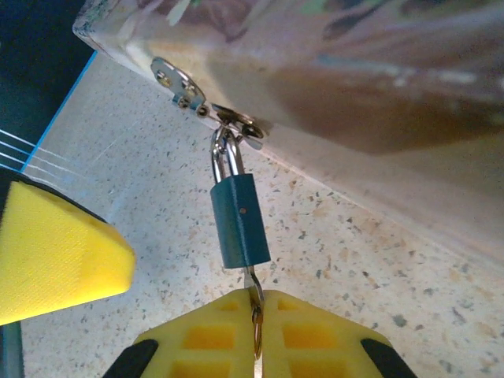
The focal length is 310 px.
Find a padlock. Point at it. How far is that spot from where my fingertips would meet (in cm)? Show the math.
Where the fingertips would meet: at (257, 306), depth ≈ 9.3 cm
Padlock: at (235, 202), depth ≈ 8.3 cm
Ahead = object depth - fingertip depth = 8.3 - 9.3 = -1.0 cm
Right of the fingertips ≈ -0.6 cm
Down from the fingertips ≈ -3.2 cm
Total distance = √(ahead² + right² + down²) = √((-1.0)² + (-0.6)² + (-3.2)²) = 3.4 cm
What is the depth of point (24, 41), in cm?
50.1
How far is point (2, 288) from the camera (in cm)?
11.4
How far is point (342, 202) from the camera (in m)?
0.120
